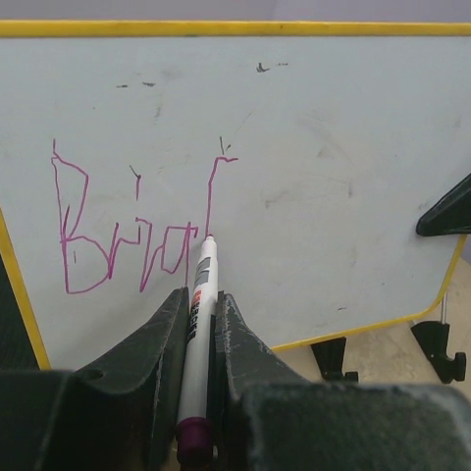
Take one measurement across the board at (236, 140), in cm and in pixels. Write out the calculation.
True size ≈ 15.1 cm
Endpoints: (236, 23), (236, 300)
Apparent size = 300 − 23 = 277 px
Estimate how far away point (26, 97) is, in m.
0.15
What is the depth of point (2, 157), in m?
0.16
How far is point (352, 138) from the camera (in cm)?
20.9
